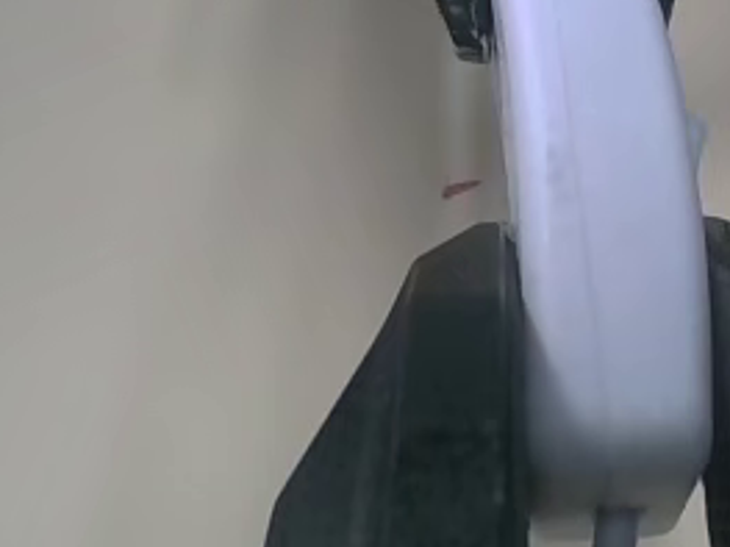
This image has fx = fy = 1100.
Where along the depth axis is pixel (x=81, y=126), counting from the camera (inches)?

about 8.5 inches

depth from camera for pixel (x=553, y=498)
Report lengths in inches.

about 3.0 inches

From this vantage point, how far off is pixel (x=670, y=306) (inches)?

about 3.0 inches

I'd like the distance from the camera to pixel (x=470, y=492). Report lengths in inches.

about 2.6 inches

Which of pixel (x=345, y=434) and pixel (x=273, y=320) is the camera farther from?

pixel (x=273, y=320)

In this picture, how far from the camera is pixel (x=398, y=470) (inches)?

about 2.6 inches

